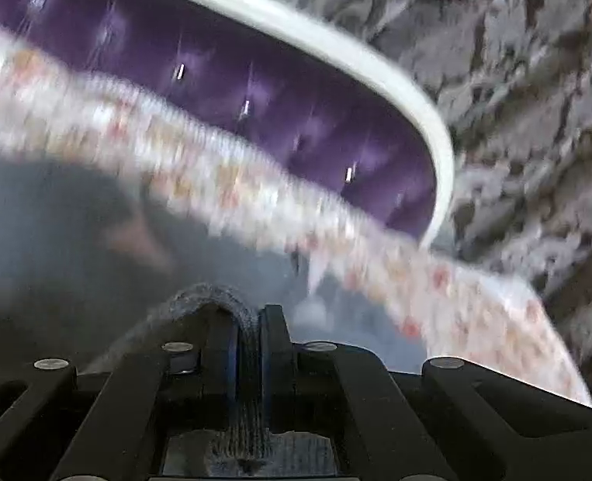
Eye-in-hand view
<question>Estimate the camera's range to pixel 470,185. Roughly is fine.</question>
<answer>The camera is 89 cm from pixel 470,185.</answer>
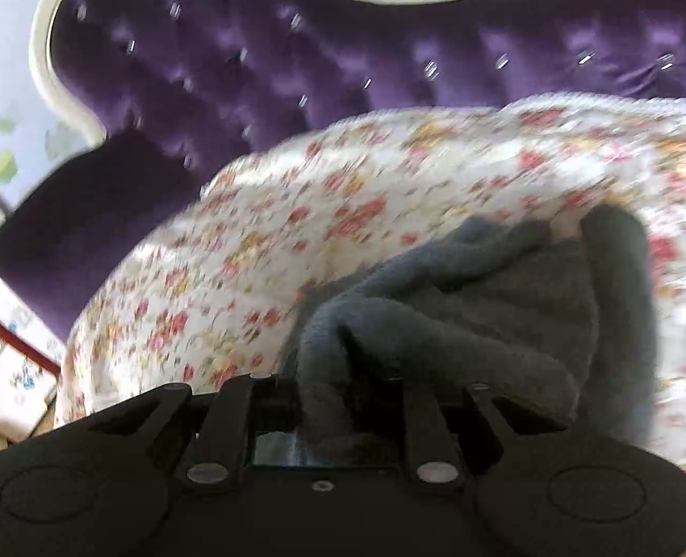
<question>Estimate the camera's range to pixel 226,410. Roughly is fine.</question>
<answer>The camera is 8 cm from pixel 226,410.</answer>
